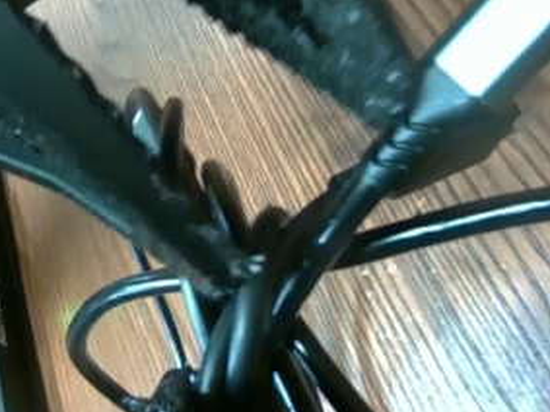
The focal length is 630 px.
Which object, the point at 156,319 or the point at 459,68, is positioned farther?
the point at 156,319

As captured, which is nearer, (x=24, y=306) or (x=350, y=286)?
(x=350, y=286)

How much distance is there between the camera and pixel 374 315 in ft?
0.643

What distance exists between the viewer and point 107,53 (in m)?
0.352

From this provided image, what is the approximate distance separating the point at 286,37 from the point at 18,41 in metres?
0.052

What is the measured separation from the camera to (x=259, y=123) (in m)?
0.243

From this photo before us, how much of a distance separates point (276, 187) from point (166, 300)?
9.1 cm

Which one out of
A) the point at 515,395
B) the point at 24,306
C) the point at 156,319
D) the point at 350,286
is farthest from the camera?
the point at 24,306

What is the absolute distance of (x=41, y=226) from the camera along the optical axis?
416 millimetres

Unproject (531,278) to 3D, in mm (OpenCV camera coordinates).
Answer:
(62, 18, 159)

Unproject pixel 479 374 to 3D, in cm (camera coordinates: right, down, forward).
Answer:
(5.2, 4.3, 16.9)

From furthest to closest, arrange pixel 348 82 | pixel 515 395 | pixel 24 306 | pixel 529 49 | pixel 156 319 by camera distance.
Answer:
1. pixel 24 306
2. pixel 156 319
3. pixel 515 395
4. pixel 348 82
5. pixel 529 49

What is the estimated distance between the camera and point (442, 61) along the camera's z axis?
0.072 metres

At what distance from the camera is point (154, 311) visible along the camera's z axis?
29.6cm

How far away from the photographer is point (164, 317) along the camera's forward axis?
0.945ft

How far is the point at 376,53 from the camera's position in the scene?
0.090m

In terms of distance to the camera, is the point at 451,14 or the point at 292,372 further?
the point at 451,14

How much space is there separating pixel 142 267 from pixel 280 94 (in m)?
0.120

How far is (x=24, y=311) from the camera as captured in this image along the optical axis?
0.425 metres

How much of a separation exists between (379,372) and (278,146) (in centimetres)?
8.7

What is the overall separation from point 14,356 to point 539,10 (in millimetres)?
405

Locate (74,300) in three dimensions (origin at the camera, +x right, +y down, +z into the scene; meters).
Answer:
(-0.119, 0.056, 0.369)

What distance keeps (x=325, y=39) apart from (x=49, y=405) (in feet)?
1.174
